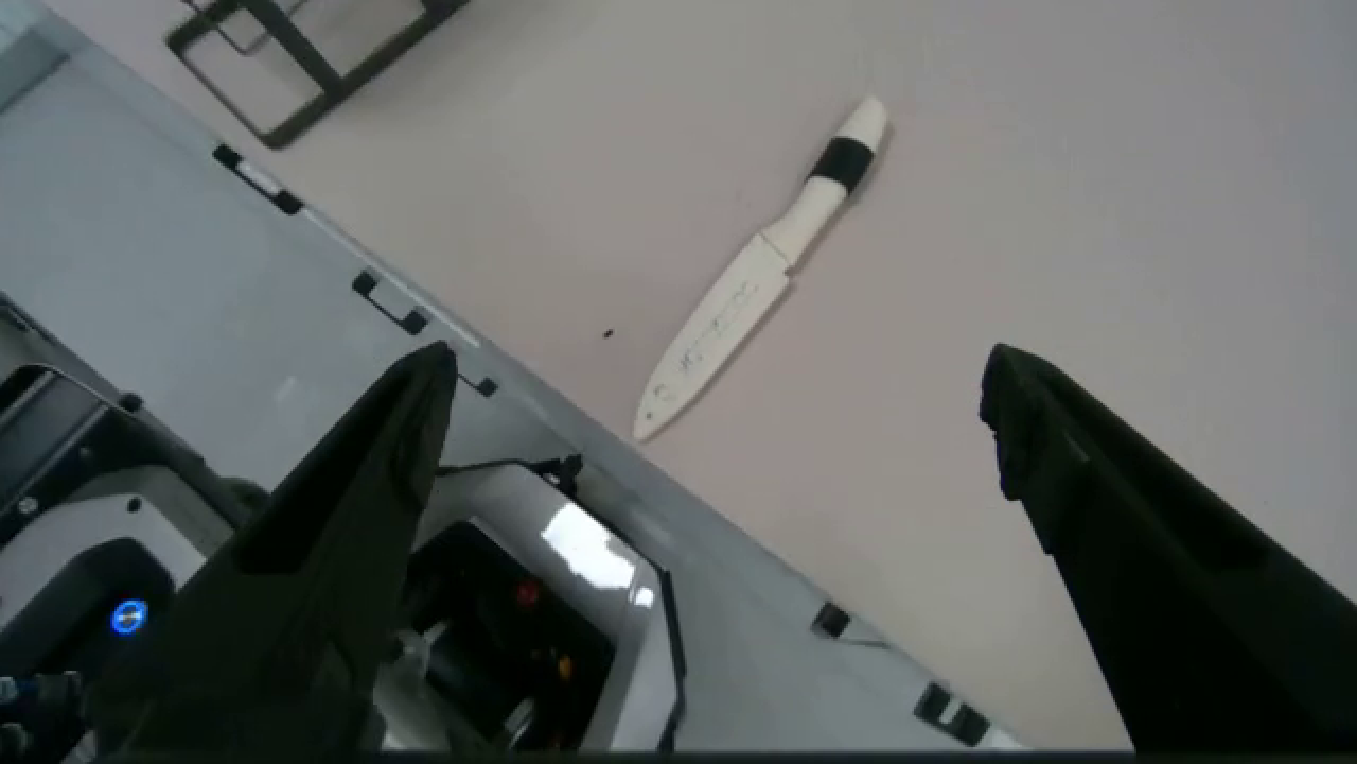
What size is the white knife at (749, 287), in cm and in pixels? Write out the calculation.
Real size ≈ 17.8 cm
Edge pixels: (635, 428), (888, 117)
Size in pixels = √((888 − 635)² + (428 − 117)²) = 401 px
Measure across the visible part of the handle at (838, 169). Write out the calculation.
Real size ≈ 8.1 cm
Edge pixels: (779, 250), (884, 109)
Size in pixels = √((884 − 779)² + (250 − 109)²) = 176 px
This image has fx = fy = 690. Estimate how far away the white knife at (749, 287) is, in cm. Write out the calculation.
Distance from the camera = focal length × real size / size in pixels = 690 × 17.8 / 401 = 30.6 cm
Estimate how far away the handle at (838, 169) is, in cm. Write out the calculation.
Distance from the camera = focal length × real size / size in pixels = 690 × 8.1 / 176 = 31.8 cm
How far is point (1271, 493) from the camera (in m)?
0.244
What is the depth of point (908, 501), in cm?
26.4
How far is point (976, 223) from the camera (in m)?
0.289
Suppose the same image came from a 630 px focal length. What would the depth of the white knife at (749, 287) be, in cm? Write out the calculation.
Distance from the camera = focal length × real size / size in pixels = 630 × 17.8 / 401 = 28.0 cm
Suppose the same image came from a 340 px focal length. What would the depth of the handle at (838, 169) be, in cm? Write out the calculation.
Distance from the camera = focal length × real size / size in pixels = 340 × 8.1 / 176 = 15.6 cm
